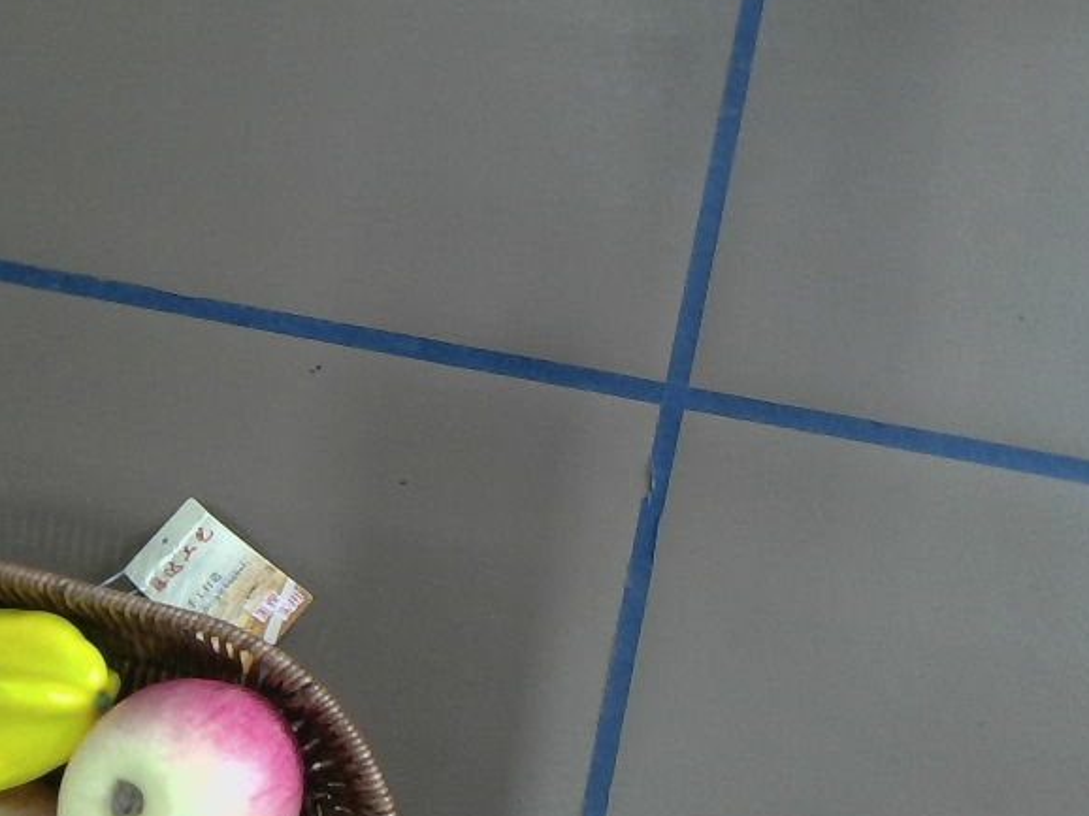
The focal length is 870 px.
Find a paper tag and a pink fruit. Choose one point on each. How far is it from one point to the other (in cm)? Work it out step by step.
Paper tag: pixel (198, 568), depth ~ 37.7 cm
Pink fruit: pixel (185, 781), depth ~ 30.0 cm
Difference across the image ~ 6.7 cm
Depth difference = 37.7 - 30.0 = 7.7 cm
Straight-line distance = sqrt(difference across the image**2 + depth difference**2) = sqrt(6.7**2 + 7.7**2) = 10.2 cm
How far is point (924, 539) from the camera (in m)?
0.370
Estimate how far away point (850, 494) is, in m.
0.373
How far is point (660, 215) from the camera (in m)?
0.388
